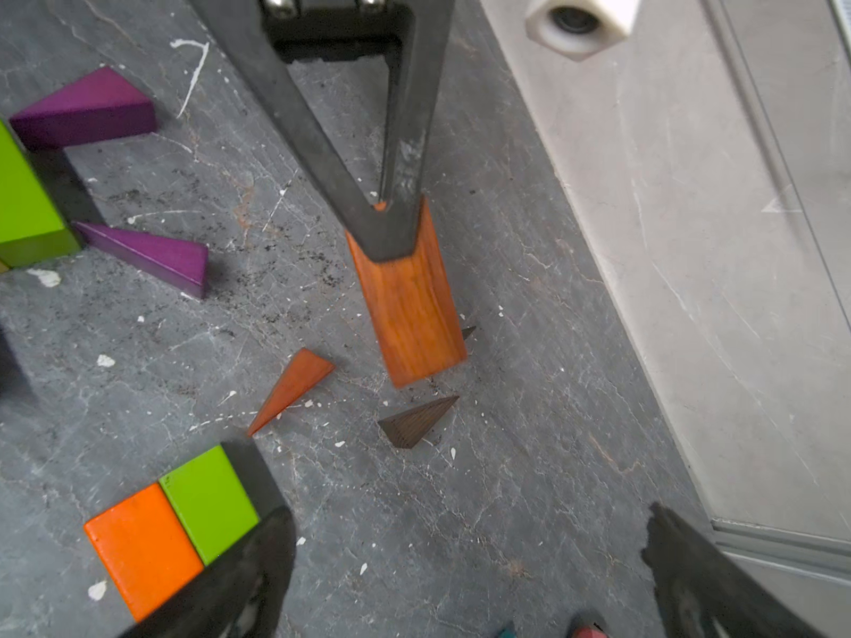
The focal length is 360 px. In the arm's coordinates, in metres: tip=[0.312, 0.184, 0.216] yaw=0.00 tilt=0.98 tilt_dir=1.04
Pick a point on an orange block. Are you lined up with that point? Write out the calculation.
Orange block: at (137, 535)
Going straight down, the gripper lands at: (304, 476)
Gap right in the picture ≈ -0.079 m
Gap up in the picture ≈ -0.022 m
Picture right, in the arm's axes = (cos(yaw), sin(yaw)) = (cos(0.00), sin(0.00)) = (1.000, 0.000)
Picture up, in the arm's axes = (-sin(yaw), cos(yaw)) = (0.000, 1.000)
Move = gap right × picture right + gap up × picture up = -0.079 × (1.000, 0.000) + (-0.022) × (0.000, 1.000) = (-0.079, -0.022) m
New position = tip + move = (0.312, 0.184) + (-0.079, -0.022) = (0.233, 0.162) m
Distance to move = √((-0.079)² + (-0.022)²) = 0.082 m
Lined up (within 0.02 m)? 0.082 ≥ 0.02, so no
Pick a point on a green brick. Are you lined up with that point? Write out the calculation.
Green brick: at (205, 490)
Going straight down, the gripper lands at: (304, 476)
Gap right in the picture ≈ -0.056 m
Gap up in the picture ≈ -0.004 m
Picture right, in the arm's axes = (cos(yaw), sin(yaw)) = (cos(0.00), sin(0.00)) = (1.000, 0.000)
Picture up, in the arm's axes = (-sin(yaw), cos(yaw)) = (0.000, 1.000)
Move = gap right × picture right + gap up × picture up = -0.056 × (1.000, 0.000) + (-0.004) × (0.000, 1.000) = (-0.056, -0.004) m
New position = tip + move = (0.312, 0.184) + (-0.056, -0.004) = (0.256, 0.180) m
Distance to move = √((-0.056)² + (-0.004)²) = 0.056 m
Lined up (within 0.02 m)? 0.056 ≥ 0.02, so no
